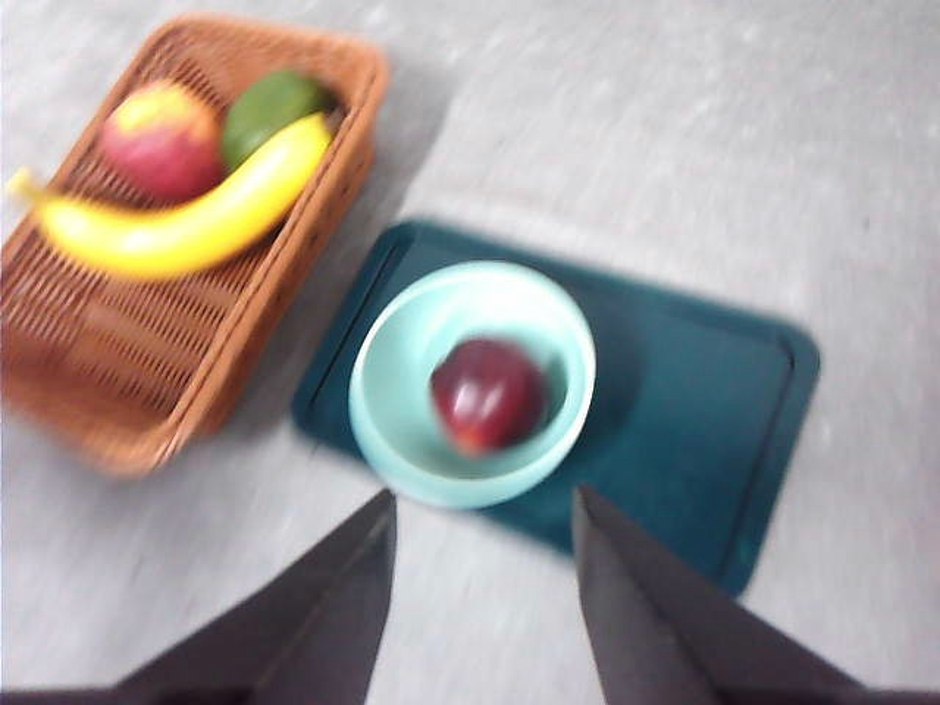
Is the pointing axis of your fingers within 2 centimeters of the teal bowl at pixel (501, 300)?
No.
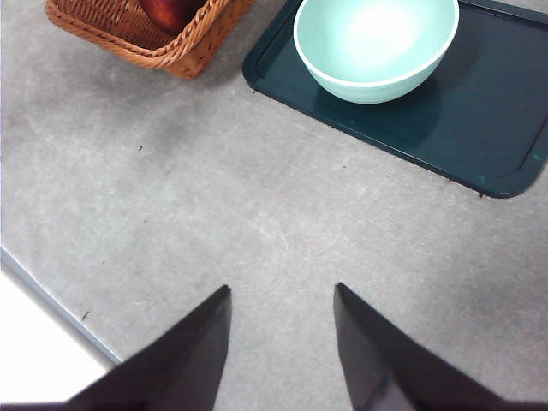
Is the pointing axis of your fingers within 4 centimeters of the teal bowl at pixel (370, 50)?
No.
